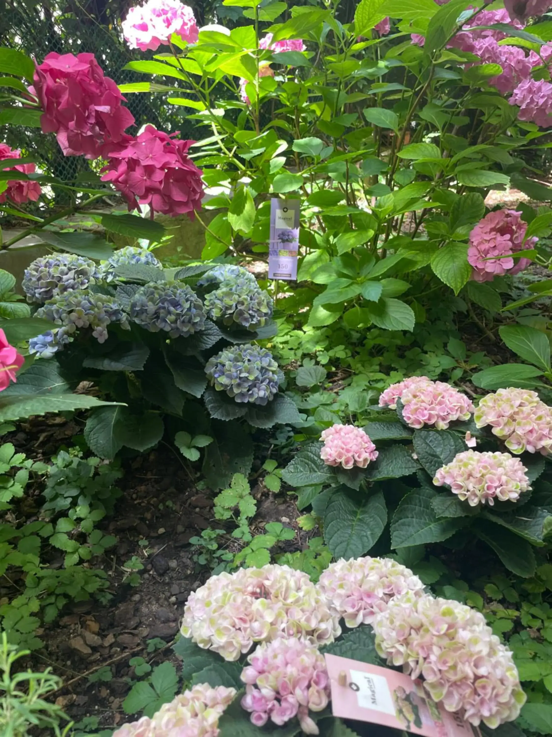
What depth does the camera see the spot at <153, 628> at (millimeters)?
About 714 mm.

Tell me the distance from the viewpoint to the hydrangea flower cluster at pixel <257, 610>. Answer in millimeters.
About 501 mm.

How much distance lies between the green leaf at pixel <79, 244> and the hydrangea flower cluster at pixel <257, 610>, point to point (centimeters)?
45.9 cm

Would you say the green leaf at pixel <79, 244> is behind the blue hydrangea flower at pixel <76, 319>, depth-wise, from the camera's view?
no

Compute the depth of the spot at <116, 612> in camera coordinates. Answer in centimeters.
Its depth is about 73.5 cm.

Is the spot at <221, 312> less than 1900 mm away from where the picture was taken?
yes

